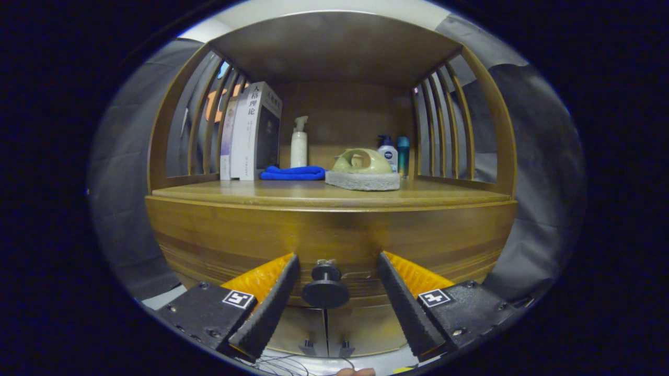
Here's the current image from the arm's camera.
**Is the spot at (279, 225) or the spot at (276, 272) the nearer one?**
the spot at (276, 272)

**what is distance of the spot at (331, 106) to the camera**
around 18.2 in

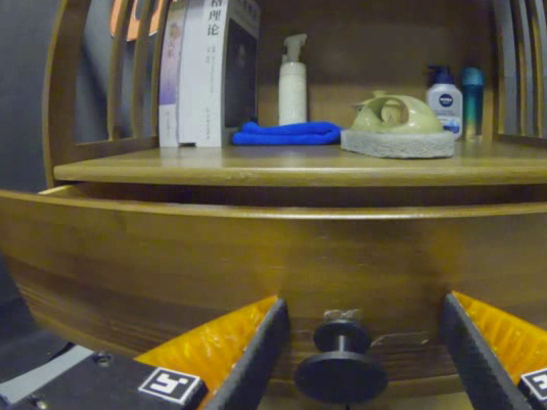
**Is the knob at (342, 362) or the drawer at (350, 270) the nearer one?**
the knob

**what is distance of the spot at (143, 39) to the camera**
around 14.4 in

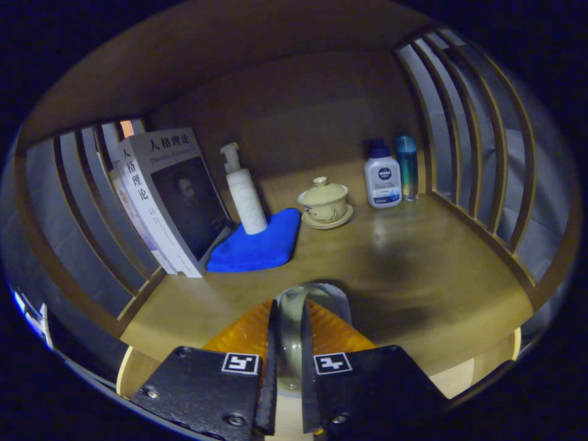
**Is the white pump bottle at (245, 190) or the wooden countertop at (421, 269) the nearer one?**
the wooden countertop

**what is distance of the saucer at (331, 225) to the camera**
around 11.9 in

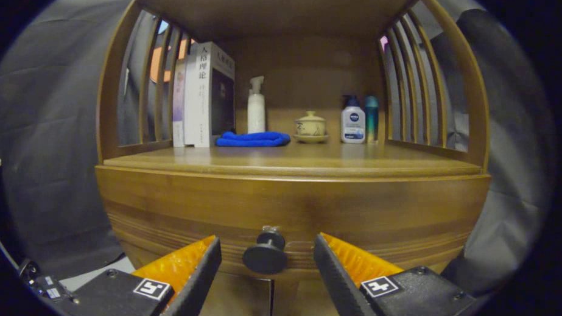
**Is the wooden cabinet at (293, 207) or the teal bottle at (371, 118) the nearer one?**
the wooden cabinet

**what is distance of the white pump bottle at (257, 107) to the camera**
around 18.7 in

